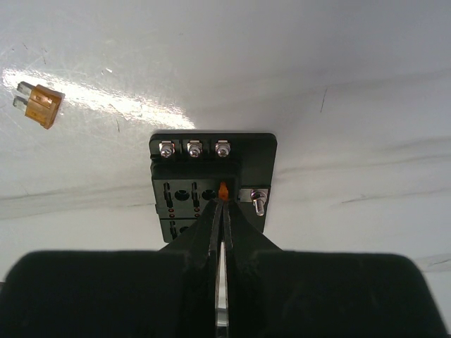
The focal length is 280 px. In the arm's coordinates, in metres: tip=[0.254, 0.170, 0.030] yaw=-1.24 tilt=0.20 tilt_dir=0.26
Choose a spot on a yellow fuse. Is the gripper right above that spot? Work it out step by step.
Yellow fuse: at (41, 105)
Spot straight below the gripper: (217, 191)
Offset right in the picture: about -0.086 m
Offset up in the picture: about 0.048 m
Picture right, in the arm's axes = (cos(yaw), sin(yaw)) = (cos(-1.24), sin(-1.24)) = (0.325, -0.946)
Picture up, in the arm's axes = (-sin(yaw), cos(yaw)) = (0.946, 0.325)
Move = offset right * picture right + offset up * picture up = -0.086 * (0.325, -0.946) + 0.048 * (0.946, 0.325) = (0.017, 0.097) m
Goal = tip + move = (0.254, 0.170) + (0.017, 0.097) = (0.271, 0.267) m
Length of the move = sqrt(0.017^2 + 0.097^2) = 0.098 m
Lined up (within 0.02 m)? 0.098 >= 0.02, so no
